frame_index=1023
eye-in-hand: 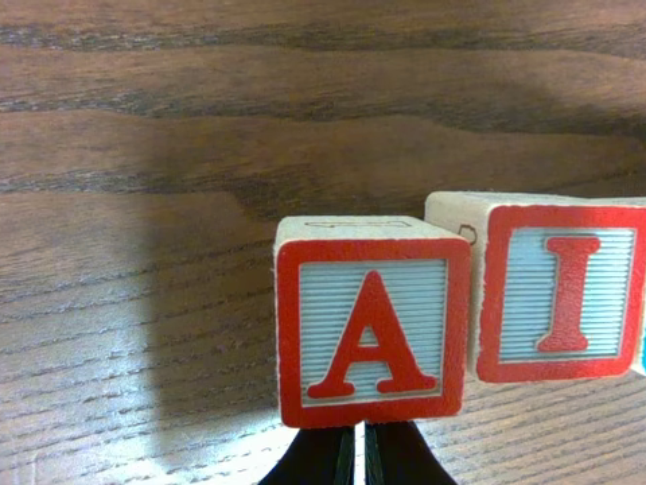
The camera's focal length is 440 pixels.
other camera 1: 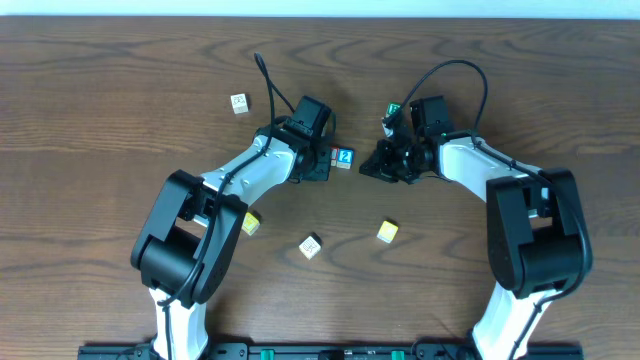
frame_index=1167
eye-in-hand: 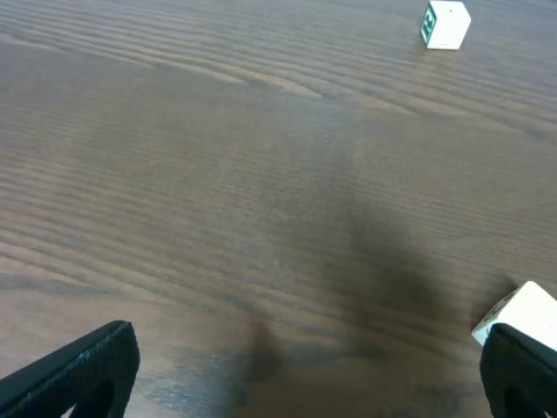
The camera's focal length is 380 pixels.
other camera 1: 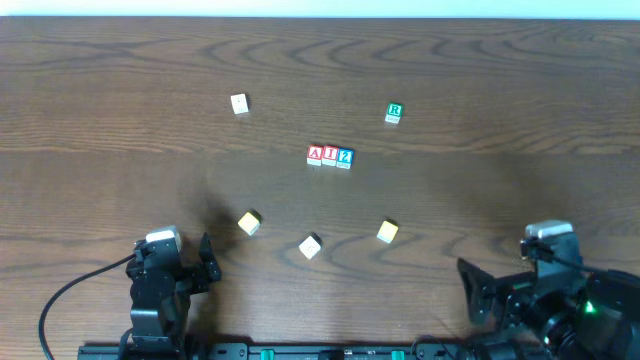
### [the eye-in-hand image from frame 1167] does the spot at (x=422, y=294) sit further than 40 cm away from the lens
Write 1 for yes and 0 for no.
0

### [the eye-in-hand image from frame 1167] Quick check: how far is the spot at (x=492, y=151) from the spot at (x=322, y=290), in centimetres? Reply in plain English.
Measured point to point, the spot at (x=492, y=151) and the spot at (x=322, y=290) are 16.8 cm apart.

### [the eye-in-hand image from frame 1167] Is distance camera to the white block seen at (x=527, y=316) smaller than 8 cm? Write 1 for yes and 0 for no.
0

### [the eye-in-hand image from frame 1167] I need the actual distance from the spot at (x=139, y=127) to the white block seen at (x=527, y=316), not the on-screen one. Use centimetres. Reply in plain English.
The actual distance between the spot at (x=139, y=127) and the white block seen at (x=527, y=316) is close to 26.0 cm.

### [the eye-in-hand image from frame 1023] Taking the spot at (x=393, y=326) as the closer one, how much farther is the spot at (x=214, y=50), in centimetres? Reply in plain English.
The difference in camera distance, the spot at (x=214, y=50) minus the spot at (x=393, y=326), is 2.1 cm.

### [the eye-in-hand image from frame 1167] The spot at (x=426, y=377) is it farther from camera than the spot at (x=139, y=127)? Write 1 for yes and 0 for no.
0

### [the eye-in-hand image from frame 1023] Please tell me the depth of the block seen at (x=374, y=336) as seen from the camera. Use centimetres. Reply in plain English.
From where the picture was taken, the block seen at (x=374, y=336) is about 6.5 cm away.

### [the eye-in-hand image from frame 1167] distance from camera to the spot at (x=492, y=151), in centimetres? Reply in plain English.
The picture puts the spot at (x=492, y=151) at a depth of 26.3 cm.

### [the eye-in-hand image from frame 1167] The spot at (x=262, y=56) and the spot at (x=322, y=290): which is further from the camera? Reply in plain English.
When the spot at (x=262, y=56) and the spot at (x=322, y=290) are compared by camera distance, the farther is the spot at (x=262, y=56).

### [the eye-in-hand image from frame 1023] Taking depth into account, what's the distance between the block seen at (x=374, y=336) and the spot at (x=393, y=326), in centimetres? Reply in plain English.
The distance separating the block seen at (x=374, y=336) and the spot at (x=393, y=326) is roughly 0.3 cm.

